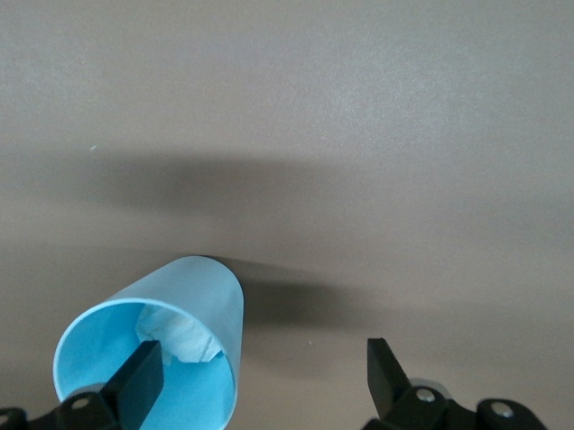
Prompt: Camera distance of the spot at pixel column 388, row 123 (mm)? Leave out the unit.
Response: 189

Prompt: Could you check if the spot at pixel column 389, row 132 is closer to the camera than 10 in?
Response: yep

